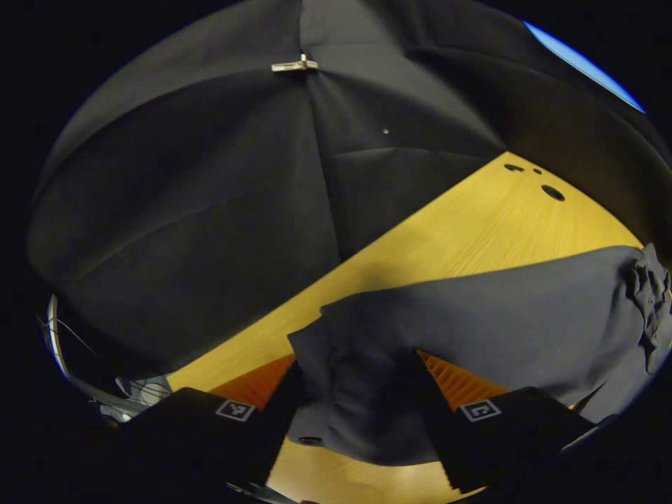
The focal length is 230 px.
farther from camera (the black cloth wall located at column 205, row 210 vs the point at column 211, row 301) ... the point at column 211, row 301
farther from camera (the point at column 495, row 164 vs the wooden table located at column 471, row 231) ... the point at column 495, row 164
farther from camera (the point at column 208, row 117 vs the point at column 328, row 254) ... the point at column 328, row 254
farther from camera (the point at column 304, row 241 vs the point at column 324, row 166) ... the point at column 304, row 241
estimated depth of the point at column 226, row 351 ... 18.5 cm
